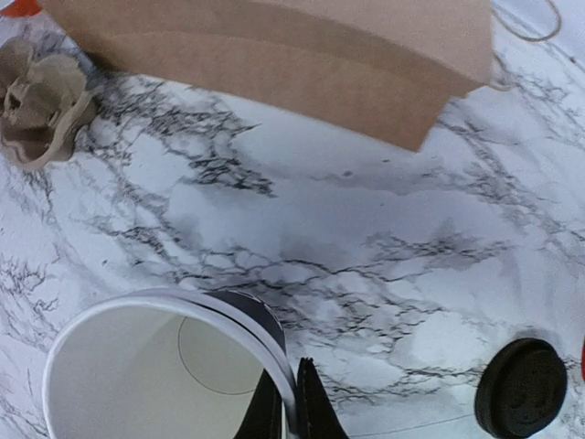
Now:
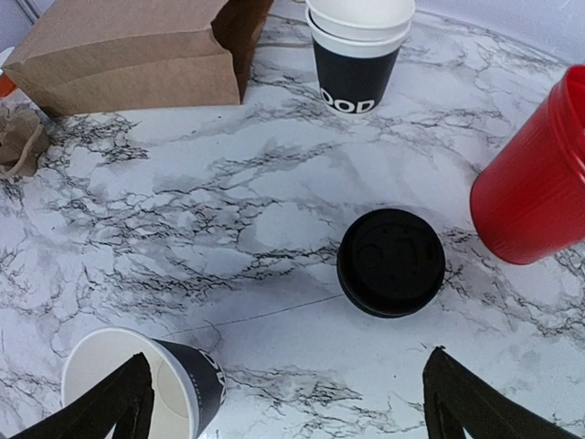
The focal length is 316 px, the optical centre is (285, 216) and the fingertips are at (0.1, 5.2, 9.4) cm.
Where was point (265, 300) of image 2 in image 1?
[403, 417]
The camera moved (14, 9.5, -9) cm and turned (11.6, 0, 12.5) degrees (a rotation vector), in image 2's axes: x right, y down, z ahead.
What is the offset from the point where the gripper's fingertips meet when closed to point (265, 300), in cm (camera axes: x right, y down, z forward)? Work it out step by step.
Same point in image 1: (403, 417)
Lens distortion: too large to triangulate
Depth by eye ≈ 25.1 cm
Right of the camera = (x - centre x) * depth / focal length = (265 - 285) * 25.1 / 316 = -1.6 cm
Down from the camera = (y - centre y) * depth / focal length = (300 - 216) * 25.1 / 316 = 6.7 cm
From the fingertips = (right, down, depth) - fingertips = (-1.6, 6.7, 25.1) - (0.1, 5.2, 9.4) = (-1.7, 1.5, 15.7) cm
Between the fingers? no
